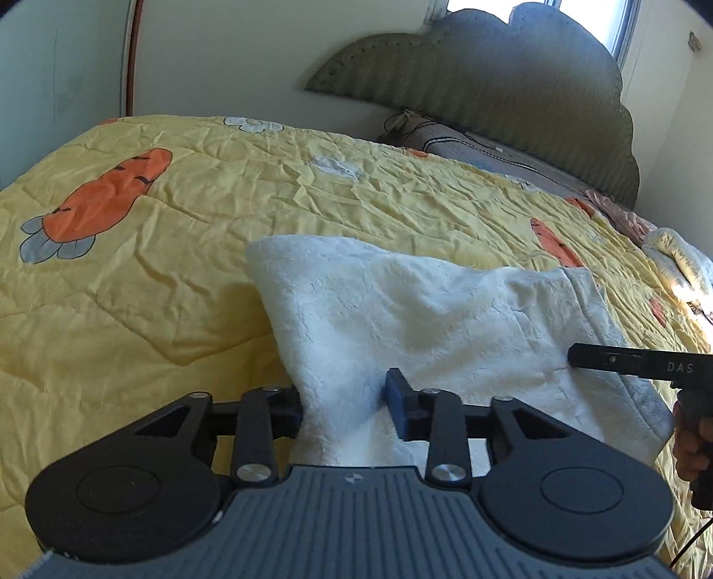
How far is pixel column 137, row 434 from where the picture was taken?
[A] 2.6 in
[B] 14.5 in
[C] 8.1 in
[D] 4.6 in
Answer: [A]
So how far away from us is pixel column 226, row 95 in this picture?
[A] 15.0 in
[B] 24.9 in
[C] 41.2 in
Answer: [C]
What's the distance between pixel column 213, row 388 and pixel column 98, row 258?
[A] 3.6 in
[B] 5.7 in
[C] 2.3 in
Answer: [B]
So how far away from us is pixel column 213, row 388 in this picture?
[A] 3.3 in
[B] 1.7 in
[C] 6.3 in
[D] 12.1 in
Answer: [C]
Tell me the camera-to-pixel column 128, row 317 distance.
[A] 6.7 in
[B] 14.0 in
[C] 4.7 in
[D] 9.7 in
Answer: [A]
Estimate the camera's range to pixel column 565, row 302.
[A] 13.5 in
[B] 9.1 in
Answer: [B]
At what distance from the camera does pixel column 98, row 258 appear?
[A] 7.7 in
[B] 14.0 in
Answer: [A]
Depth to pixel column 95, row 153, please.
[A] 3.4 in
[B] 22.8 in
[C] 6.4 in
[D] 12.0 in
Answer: [D]
